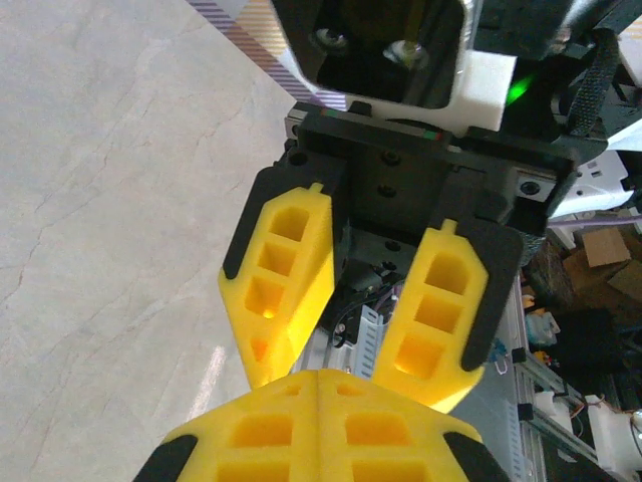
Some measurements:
Estimate the true distance between the spot at [218, 218] and the spot at [217, 64]. A rough figure will do. Reply in plain English. About 24 centimetres apart.
Estimate the true distance between the spot at [20, 337] and the spot at [204, 35]. A rough figure will do. Reply in plain English. About 45 centimetres apart.
Estimate the true distance between the spot at [128, 265] and the spot at [566, 275]. A rough figure will do. Reply in plain English. About 185 centimetres apart.
The spot at [566, 275] — depth? A rough figure will do. Reply in plain English. It's 170 centimetres away.
Give me the depth of the spot at [20, 337]. A rough figure will do. Reply in plain English. 29 centimetres or so.
how about the spot at [128, 265], is it farther than 30 centimetres from the camera Yep.
Guess how far the spot at [217, 64] is from the lens. A rough figure will do. Reply in plain English. The depth is 55 centimetres.
What's the distance to the spot at [218, 218] from the camera position? A rough figure will do. Reply in plain English. The depth is 45 centimetres.
